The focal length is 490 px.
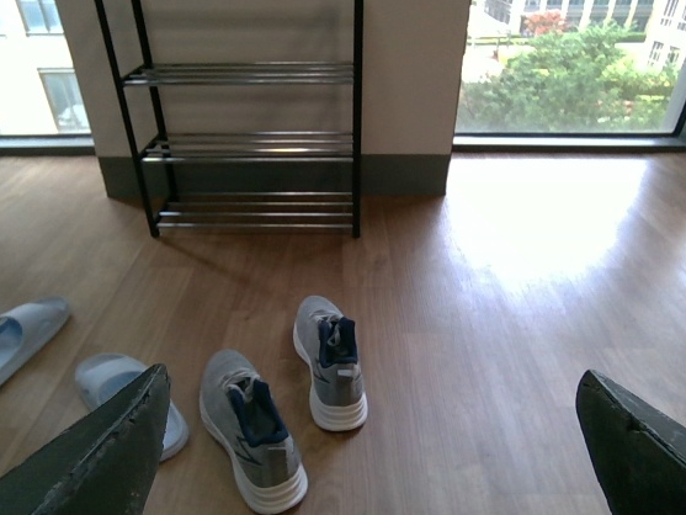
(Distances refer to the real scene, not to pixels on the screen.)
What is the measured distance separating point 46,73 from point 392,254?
136.9cm

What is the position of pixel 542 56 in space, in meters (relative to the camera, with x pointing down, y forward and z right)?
(-0.683, 1.686, 0.676)

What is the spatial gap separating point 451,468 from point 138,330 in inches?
23.31

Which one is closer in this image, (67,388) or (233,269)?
(67,388)

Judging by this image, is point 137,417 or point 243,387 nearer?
point 137,417

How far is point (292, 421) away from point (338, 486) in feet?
0.41

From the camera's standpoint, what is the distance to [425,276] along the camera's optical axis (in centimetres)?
107.0

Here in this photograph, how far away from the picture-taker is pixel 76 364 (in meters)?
0.82

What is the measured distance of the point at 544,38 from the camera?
1659 mm

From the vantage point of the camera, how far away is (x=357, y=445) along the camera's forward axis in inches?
27.51

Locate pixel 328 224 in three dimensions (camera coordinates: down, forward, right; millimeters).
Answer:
(-81, 1232, -38)

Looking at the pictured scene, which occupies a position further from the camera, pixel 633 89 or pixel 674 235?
pixel 633 89

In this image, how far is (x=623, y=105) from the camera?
5.773ft

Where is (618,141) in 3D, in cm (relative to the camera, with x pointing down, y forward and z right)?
(-41.1, 175.3, 97.5)

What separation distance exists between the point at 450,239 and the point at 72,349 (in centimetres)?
85.5

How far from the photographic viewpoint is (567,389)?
0.79 metres

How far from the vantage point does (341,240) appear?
1201mm

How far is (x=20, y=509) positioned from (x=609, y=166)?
1.87m

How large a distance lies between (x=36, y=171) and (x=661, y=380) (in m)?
1.75

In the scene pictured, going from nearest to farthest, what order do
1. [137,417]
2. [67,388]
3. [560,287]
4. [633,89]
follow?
[137,417] < [67,388] < [560,287] < [633,89]

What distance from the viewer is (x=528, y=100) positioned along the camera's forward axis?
5.778ft

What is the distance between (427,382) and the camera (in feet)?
2.63

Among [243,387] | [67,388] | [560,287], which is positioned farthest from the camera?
[560,287]
